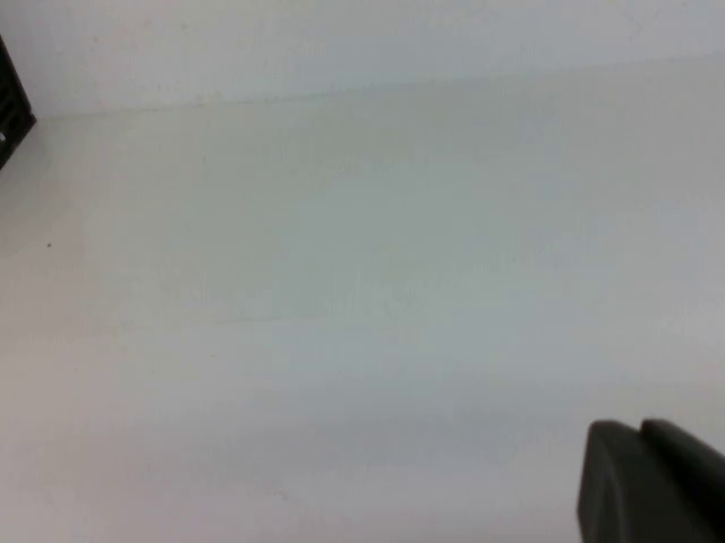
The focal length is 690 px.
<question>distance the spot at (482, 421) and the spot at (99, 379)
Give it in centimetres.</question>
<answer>Around 18.8 cm.</answer>
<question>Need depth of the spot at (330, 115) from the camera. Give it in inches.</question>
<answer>Around 21.4 in.</answer>
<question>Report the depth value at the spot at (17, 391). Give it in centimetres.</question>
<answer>Around 34.2 cm.</answer>
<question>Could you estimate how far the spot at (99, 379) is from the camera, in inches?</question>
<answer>Around 13.5 in.</answer>
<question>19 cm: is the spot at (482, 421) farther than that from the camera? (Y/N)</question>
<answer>Y.</answer>
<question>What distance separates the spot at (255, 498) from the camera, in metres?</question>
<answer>Around 0.286 m.</answer>
